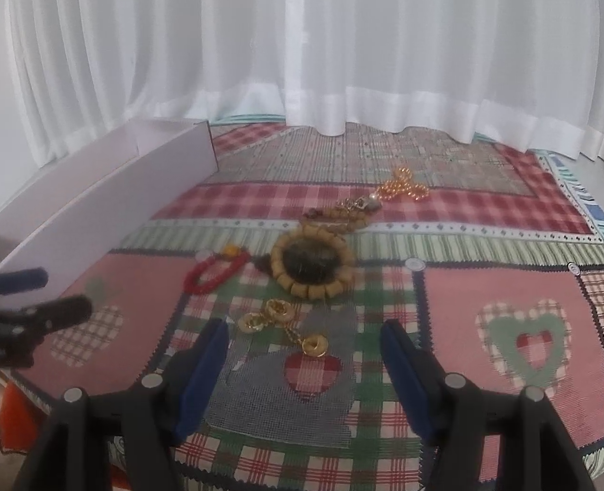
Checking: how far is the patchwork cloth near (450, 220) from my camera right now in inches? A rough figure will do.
The camera is 14 inches from the patchwork cloth near (450, 220).

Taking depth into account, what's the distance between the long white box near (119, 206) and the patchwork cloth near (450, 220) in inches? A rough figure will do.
18 inches or so.

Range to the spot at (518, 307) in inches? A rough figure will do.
About 9 inches from the camera.

